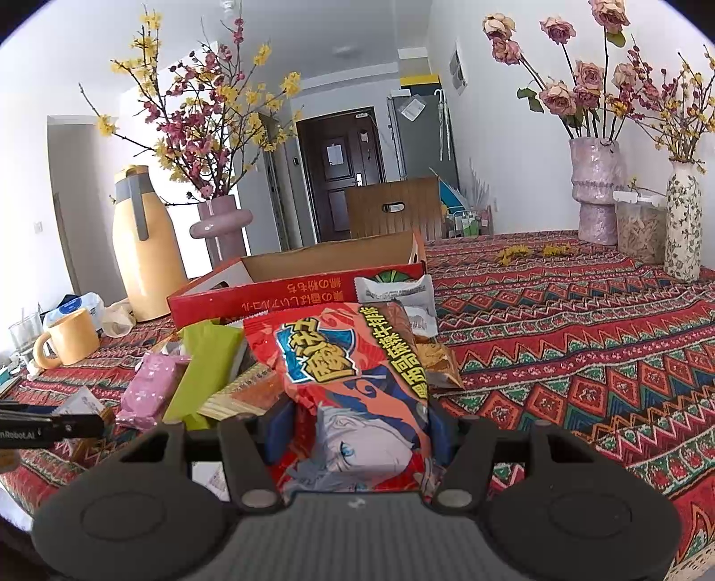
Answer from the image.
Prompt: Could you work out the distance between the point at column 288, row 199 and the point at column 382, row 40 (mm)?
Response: ~2252 millimeters.

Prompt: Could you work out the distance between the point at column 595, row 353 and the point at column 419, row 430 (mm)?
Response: ~219 millimeters.

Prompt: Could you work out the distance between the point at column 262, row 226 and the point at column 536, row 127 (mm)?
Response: ~2773 millimeters.

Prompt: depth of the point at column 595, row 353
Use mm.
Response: ~233 millimeters.

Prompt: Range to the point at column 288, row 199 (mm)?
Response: ~3820 millimeters.

